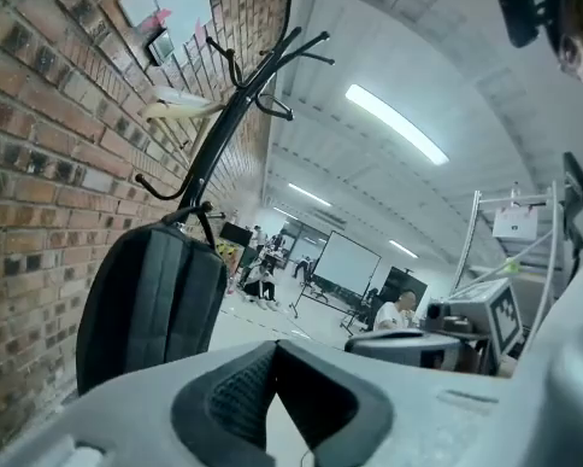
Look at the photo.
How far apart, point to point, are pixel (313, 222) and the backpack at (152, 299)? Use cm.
A string stretched from pixel (313, 222) to the backpack at (152, 299) would measure 397.0 centimeters.

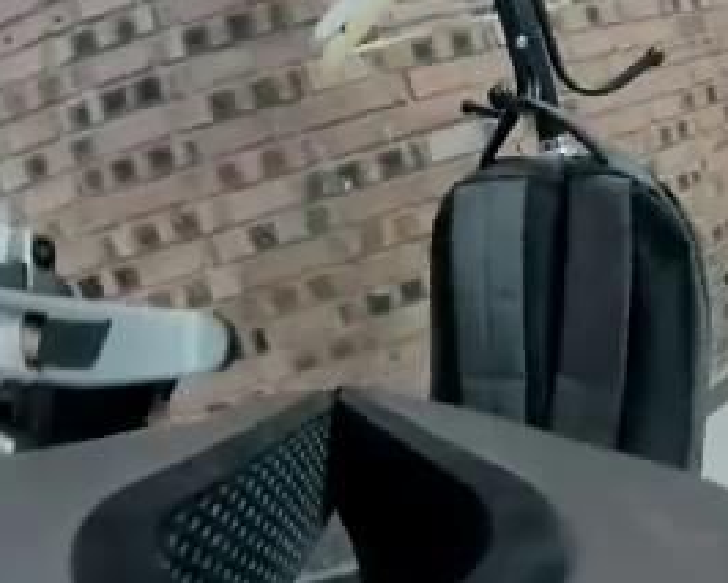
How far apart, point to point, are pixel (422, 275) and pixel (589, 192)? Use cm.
A string stretched from pixel (422, 275) to pixel (589, 192) would measure 45.8 centimeters.

